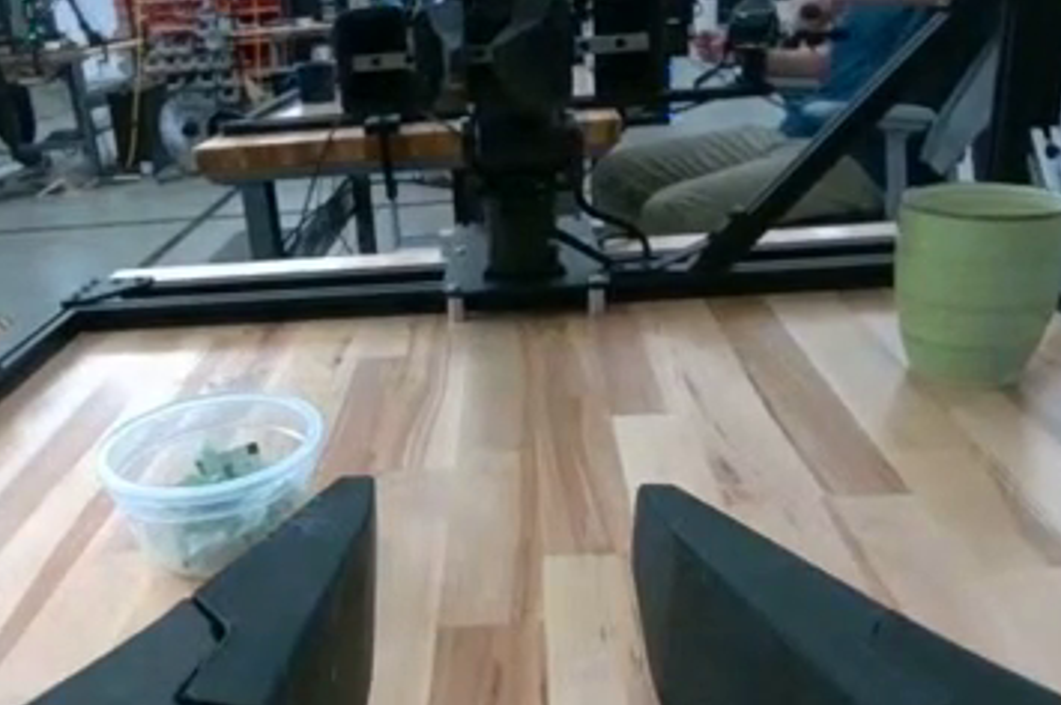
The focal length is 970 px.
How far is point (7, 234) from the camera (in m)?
4.37
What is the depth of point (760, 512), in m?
0.44
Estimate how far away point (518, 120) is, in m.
0.70
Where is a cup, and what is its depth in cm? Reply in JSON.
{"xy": [984, 234], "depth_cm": 51.3}
